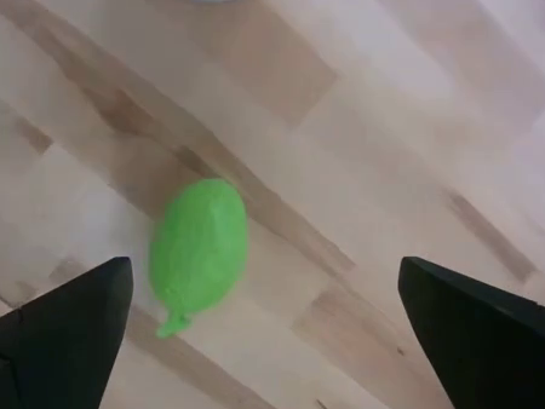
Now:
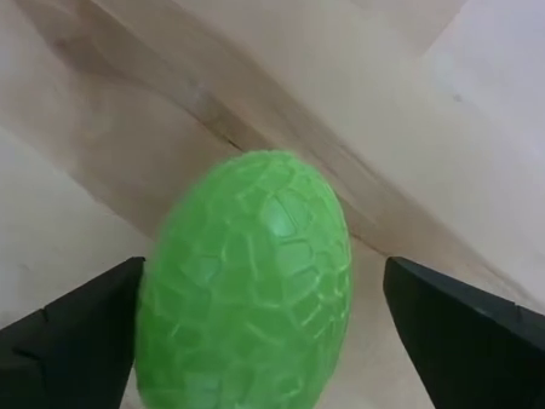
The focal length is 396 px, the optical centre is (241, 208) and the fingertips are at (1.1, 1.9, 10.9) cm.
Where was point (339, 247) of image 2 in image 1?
[242, 222]
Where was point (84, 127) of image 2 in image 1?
[117, 158]
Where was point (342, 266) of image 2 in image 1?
[244, 231]
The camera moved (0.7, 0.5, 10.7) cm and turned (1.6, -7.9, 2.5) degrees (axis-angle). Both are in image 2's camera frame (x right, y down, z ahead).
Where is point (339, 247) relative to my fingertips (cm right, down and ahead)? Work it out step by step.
Same point in image 1: (242, 222)
Lens distortion: small
With the camera's turn undone = (242, 222) rotated by (-1.6, 7.9, -2.5) degrees = (298, 232)
Disparity in x = 298 - 339 = -41 px
Pixels from centre = 298 - 241 = 57 px
Depth = (focal length · move right - pixels from centre · move ahead) / disparity = (396 · 0.7 - 57 · 10.7) / (-41) = (277.2 - 609.9) / (-41) = -332.7 / (-41) = 8.1 cm
Right of the camera = (x - centre x) · depth / focal length = (339 - 241) · 8.1 / 396 = 2.0 cm
Down from the camera = (y - centre y) · depth / focal length = (247 - 208) · 8.1 / 396 = 0.8 cm
From the fingertips = (right, down, depth) - fingertips = (2.0, 0.8, 8.1) - (1.1, 1.9, 10.9) = (0.9, -1.1, -2.8) cm
Between the fingers? no
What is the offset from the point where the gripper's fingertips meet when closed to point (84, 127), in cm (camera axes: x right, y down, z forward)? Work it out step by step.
Same point in image 1: (117, 158)
Lens distortion: small
With the camera's turn undone = (117, 158) rotated by (-1.6, 7.9, -2.5) degrees = (173, 175)
Disparity in x = 173 - 84 = 89 px
Pixels from centre = 173 - 241 = -68 px
Depth = (focal length · move right - pixels from centre · move ahead) / disparity = (396 · 0.7 - (-68) · 10.7) / 89 = (277.2 - (-727.6)) / 89 = 1004.8 / 89 = 11.3 cm
Right of the camera = (x - centre x) · depth / focal length = (84 - 241) · 11.3 / 396 = -4.5 cm
Down from the camera = (y - centre y) · depth / focal length = (127 - 208) · 11.3 / 396 = -2.3 cm
From the fingertips = (right, down, depth) - fingertips = (-4.5, -2.3, 11.3) - (1.1, 1.9, 10.9) = (-5.6, -4.2, 0.4) cm
Between the fingers? no
